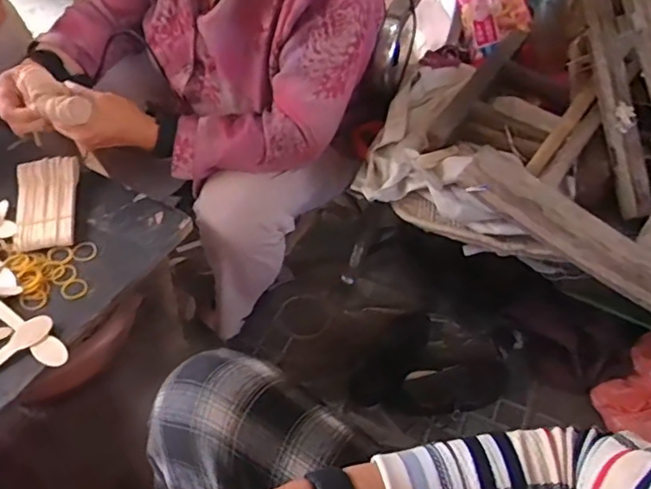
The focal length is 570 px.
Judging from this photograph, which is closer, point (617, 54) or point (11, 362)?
point (11, 362)

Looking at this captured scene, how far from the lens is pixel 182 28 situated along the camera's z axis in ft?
2.86

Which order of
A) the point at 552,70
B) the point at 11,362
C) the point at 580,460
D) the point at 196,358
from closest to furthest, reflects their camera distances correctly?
the point at 580,460 < the point at 196,358 < the point at 11,362 < the point at 552,70

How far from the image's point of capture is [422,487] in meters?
0.36

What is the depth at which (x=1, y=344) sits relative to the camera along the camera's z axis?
2.074 ft

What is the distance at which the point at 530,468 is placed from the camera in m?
0.37

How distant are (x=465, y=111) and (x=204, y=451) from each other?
58.9cm

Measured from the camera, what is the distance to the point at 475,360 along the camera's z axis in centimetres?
113.6

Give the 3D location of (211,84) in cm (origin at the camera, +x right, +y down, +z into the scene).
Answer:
(-17.6, -24.5, 88.3)

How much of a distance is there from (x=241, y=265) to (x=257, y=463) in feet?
1.34

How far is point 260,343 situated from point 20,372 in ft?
2.08

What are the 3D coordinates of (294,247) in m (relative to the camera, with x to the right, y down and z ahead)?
(-0.071, 0.006, 1.301)

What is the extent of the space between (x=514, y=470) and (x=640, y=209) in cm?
45.2

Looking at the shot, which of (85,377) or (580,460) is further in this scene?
(85,377)

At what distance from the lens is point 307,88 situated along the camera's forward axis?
2.527 ft

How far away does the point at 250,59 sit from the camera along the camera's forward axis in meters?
0.82

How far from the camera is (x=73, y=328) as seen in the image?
0.66 meters

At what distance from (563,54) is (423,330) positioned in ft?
1.83

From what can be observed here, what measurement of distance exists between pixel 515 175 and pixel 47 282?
57.4 cm

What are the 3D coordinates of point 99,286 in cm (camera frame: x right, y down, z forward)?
(-27.8, 5.1, 69.7)

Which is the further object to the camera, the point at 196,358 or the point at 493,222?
the point at 493,222

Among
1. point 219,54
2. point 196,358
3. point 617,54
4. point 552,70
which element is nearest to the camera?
point 196,358

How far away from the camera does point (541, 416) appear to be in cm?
105.3
